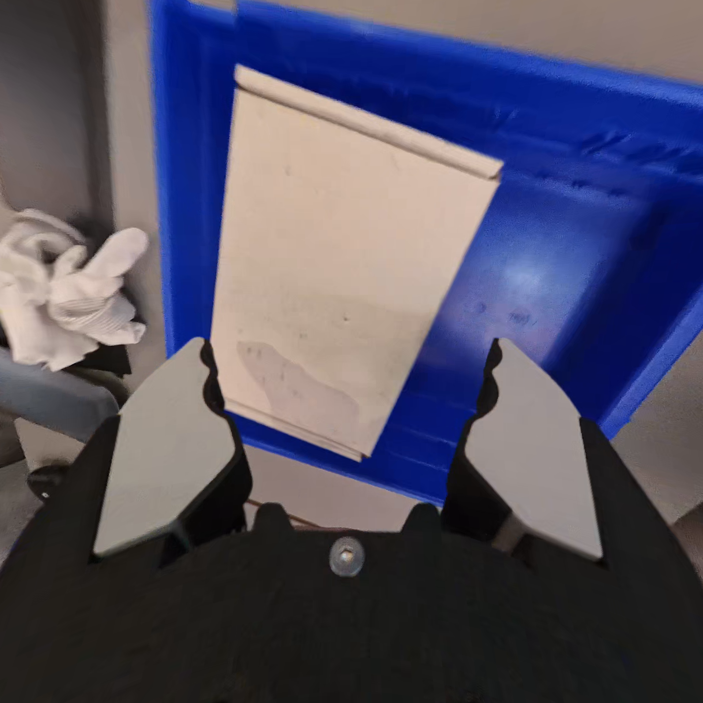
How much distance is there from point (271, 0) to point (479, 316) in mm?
247

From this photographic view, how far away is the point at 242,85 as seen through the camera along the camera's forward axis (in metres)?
0.11

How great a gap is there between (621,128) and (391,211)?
0.319 feet

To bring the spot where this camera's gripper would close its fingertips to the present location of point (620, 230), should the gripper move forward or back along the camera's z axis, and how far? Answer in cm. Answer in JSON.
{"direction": "forward", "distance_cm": 5.2}

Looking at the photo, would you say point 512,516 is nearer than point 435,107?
Yes

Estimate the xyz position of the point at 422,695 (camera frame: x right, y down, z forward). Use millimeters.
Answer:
(9, 42, 36)

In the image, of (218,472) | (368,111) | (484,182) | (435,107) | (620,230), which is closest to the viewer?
(218,472)

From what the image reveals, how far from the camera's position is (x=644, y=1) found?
6.11 inches

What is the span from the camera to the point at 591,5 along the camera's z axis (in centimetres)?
15.9

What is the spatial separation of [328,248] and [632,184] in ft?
0.59

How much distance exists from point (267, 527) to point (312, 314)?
0.329ft

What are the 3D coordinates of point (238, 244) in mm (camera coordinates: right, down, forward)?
(-52, -49, 136)

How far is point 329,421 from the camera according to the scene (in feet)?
0.55

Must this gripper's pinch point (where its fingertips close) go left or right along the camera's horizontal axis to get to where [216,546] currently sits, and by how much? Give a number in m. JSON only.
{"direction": "left", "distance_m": 0.022}

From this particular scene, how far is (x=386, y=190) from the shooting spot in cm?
11.5

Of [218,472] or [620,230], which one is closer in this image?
[218,472]

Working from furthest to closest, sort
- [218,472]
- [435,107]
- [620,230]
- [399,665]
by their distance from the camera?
[620,230] → [435,107] → [218,472] → [399,665]

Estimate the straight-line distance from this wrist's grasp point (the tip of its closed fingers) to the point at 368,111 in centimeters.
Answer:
12.0

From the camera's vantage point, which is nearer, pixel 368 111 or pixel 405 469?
pixel 368 111

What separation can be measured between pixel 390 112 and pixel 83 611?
207 mm

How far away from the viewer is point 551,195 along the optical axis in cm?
19.3

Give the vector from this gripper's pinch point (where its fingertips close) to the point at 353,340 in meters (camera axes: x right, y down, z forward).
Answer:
(0.002, 0.004, 0.000)

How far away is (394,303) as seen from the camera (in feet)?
0.43

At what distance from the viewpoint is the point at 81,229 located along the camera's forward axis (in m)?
0.27

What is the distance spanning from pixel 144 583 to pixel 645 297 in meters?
0.27

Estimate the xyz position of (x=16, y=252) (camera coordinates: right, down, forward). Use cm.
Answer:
(-26.0, -7.7, 22.9)

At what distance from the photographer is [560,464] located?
0.07 metres
